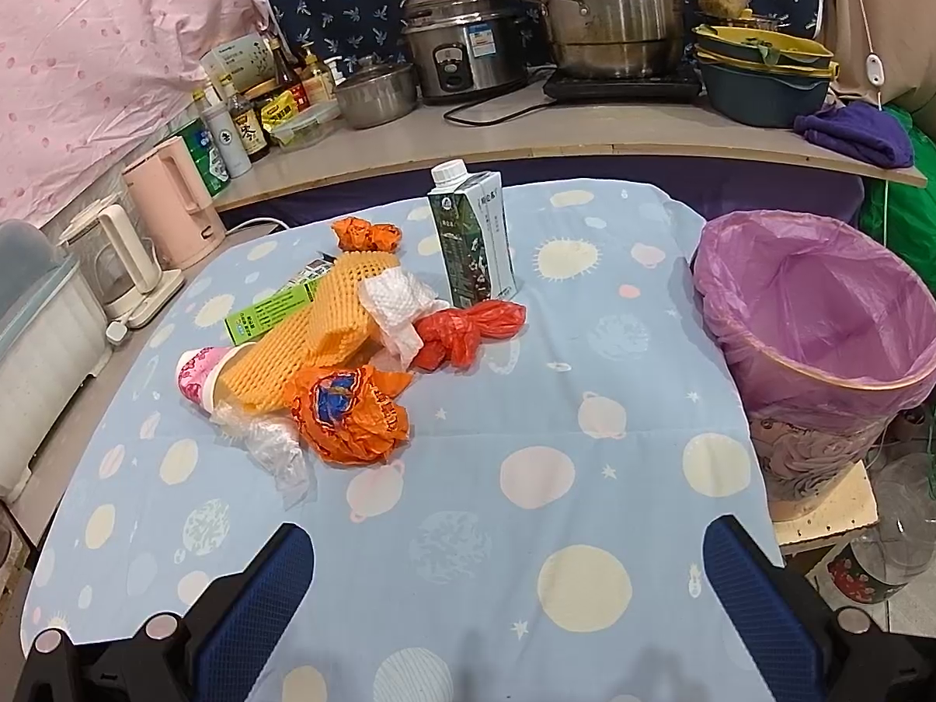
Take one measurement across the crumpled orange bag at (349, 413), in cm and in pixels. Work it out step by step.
Real size ≈ 7.0 cm
Opposite edges: (349, 368), (349, 466)
Size in the image = 466 − 368 = 98 px
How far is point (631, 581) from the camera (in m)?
0.245
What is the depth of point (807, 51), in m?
0.537
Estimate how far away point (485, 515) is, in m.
0.290
